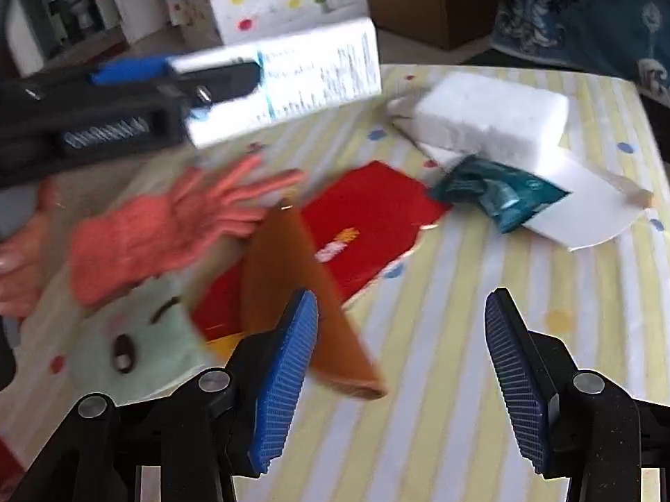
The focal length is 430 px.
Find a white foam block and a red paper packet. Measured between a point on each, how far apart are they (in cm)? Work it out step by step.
White foam block: pixel (504, 121), depth ≈ 28.3 cm
Red paper packet: pixel (365, 221), depth ≈ 26.1 cm
Offset across the image ≈ 11.3 cm
Depth offset = 28.3 - 26.1 = 2.2 cm
Distance = √(offset across the image² + depth offset²) = √(11.3² + 2.2²) = 11.5 cm
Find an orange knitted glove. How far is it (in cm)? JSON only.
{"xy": [157, 235], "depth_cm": 26.8}
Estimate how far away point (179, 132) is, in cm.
12.7
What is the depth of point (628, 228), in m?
0.239
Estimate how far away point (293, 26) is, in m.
1.461
